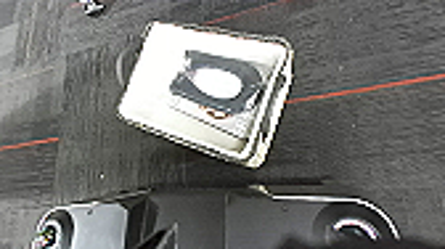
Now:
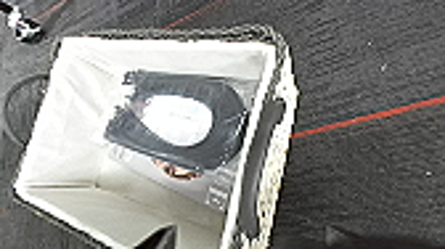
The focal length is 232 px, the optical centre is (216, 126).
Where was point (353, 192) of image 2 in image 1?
[314, 133]
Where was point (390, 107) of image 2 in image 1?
[340, 90]
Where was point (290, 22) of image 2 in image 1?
[292, 33]
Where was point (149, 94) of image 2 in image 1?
[201, 66]
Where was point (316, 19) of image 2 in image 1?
[309, 34]
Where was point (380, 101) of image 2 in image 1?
[335, 87]
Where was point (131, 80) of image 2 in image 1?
[189, 56]
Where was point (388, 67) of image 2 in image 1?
[343, 68]
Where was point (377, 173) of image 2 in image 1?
[327, 124]
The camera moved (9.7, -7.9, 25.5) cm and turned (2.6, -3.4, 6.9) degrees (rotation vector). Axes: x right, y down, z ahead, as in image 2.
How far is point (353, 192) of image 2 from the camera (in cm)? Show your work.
Same point in image 1: (314, 133)
Lens distortion: small
Corrected for the turn = (314, 133) rotated by (-2.6, 3.4, -6.9) degrees = (332, 131)
Parallax in y = 131 − 192 = -61 px
Pixels from centre = 131 − 126 = 5 px
Depth = (focal length × move down − pixels from centre × move ahead) ÷ parallax = (232 × (-7.9) − 5 × 25.5) ÷ (-61) = (-1832.8 − 127.5) ÷ (-61) = -1960.3 ÷ (-61) = 32.1 cm
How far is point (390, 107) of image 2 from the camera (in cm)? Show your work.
Same point in image 1: (340, 90)
Lens distortion: small
Corrected for the turn = (340, 90) rotated by (-2.6, 3.4, -6.9) degrees = (352, 84)
Parallax in x = 352 − 390 = -38 px
Pixels from centre = 352 − 216 = 136 px
Depth = (focal length × move right − pixels from centre × move ahead) ÷ parallax = (232 × 9.7 − 136 × 25.5) ÷ (-38) = (2250.4 − 3468) ÷ (-38) = -1217.6 ÷ (-38) = 32.0 cm
